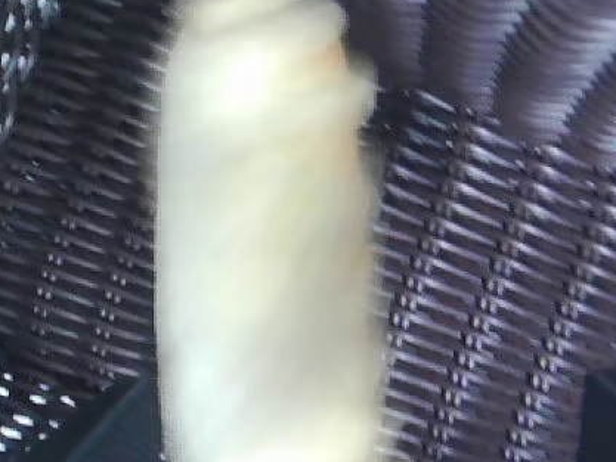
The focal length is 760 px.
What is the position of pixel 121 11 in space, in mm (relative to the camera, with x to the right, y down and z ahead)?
(-64, -76, 267)

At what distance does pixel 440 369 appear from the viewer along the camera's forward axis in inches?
10.06

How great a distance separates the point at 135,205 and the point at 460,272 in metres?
0.114

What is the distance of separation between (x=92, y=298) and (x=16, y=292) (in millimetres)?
25

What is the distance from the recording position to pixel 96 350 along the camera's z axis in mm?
263

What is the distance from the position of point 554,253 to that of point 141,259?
14.2 cm

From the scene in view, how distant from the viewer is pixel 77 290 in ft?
0.868

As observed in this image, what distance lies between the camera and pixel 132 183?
0.870 feet

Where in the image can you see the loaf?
[269, 344]

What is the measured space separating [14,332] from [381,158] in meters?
0.138

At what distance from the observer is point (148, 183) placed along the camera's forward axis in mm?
264

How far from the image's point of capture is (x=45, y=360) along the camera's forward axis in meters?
0.264

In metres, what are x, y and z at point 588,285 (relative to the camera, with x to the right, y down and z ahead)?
(0.096, 0.019, 0.253)

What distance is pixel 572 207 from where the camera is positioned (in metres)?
0.255

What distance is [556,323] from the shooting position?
0.253 m
